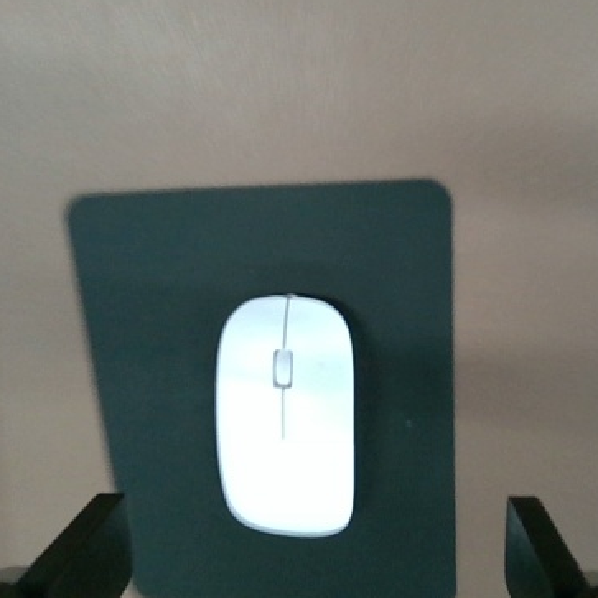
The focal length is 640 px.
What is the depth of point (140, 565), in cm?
31.7
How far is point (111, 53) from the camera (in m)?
0.250
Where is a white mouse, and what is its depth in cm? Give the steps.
Pixel: (284, 351)
Opposite edges: (216, 415), (353, 415)
Size in the image = 353 - 216 = 137 px
Real size ≈ 5.6 cm
Distance from the camera = focal length × real size / size in the image = 640 × 5.6 / 137 = 26.2 cm
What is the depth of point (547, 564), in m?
0.119
